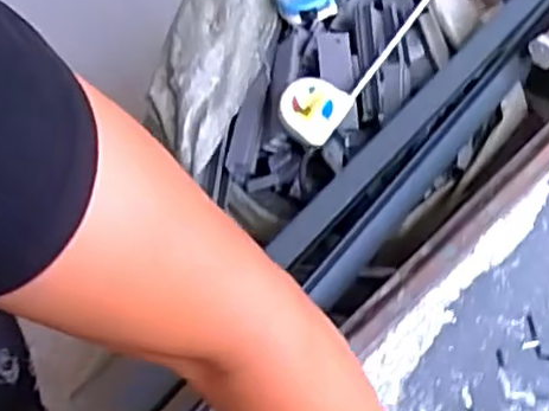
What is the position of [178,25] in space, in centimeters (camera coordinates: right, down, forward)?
(-11.5, -22.1, 94.1)

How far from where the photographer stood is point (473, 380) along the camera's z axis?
0.607 meters

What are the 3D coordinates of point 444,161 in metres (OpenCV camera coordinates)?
(0.180, -0.047, 0.792)

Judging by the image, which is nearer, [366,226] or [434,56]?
[366,226]

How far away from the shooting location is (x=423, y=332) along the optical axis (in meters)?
0.629

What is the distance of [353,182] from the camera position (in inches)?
30.47

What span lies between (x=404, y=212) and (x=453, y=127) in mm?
107

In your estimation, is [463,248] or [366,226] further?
[366,226]

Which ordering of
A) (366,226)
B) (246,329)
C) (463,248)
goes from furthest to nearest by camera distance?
(366,226) > (463,248) > (246,329)

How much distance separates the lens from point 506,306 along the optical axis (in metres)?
0.638

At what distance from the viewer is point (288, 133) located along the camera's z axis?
2.634ft

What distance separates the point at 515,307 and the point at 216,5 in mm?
512

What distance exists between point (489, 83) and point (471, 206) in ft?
0.651

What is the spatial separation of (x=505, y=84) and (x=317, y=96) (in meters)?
0.213

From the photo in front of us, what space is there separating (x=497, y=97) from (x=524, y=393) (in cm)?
34.7

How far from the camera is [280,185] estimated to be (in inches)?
32.85

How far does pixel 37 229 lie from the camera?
0.871 ft

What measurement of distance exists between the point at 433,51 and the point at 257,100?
0.216 metres

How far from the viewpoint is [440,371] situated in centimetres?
61.3

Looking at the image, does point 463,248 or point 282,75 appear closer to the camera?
point 463,248

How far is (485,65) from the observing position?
32.14 inches

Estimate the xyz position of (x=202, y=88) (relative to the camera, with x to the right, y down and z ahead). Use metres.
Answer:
(-0.079, -0.132, 0.862)

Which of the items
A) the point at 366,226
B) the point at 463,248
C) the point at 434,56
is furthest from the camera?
the point at 434,56
